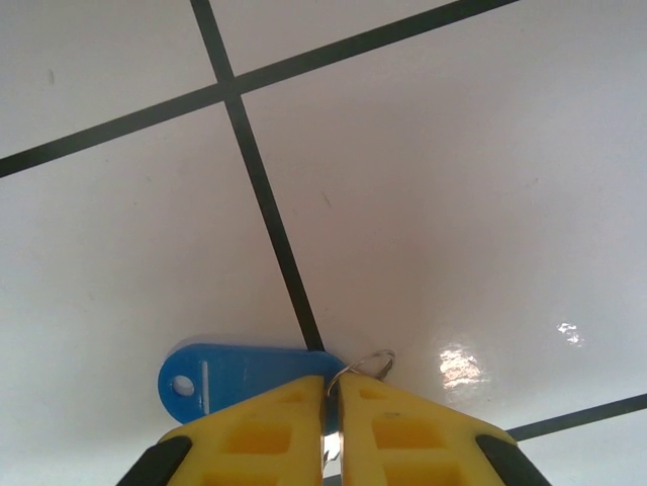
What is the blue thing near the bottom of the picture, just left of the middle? It is a blue plastic key tag with a metal ring.
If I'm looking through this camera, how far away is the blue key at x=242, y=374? The depth of the blue key at x=242, y=374 is 9.7 cm.
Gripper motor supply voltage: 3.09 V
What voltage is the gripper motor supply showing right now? 3.09 V
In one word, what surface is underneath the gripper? Floor
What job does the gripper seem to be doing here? Picking up a tagged key
